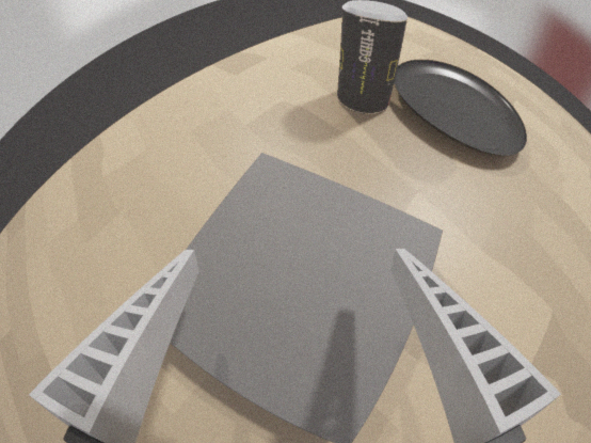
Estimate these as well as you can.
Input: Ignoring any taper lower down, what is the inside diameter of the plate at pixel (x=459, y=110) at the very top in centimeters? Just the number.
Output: 21.0
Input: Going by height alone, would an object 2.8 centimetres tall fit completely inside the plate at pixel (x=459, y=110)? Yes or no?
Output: No
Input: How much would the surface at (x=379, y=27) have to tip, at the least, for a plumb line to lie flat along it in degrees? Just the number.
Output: 0
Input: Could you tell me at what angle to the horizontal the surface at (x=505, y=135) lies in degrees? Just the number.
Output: 2
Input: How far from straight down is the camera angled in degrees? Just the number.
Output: 28
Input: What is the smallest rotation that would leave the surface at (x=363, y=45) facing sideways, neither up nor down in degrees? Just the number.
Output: 0
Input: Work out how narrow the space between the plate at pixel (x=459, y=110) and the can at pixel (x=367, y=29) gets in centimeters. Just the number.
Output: 0.9
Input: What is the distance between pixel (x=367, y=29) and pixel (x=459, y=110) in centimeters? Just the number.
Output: 18.3
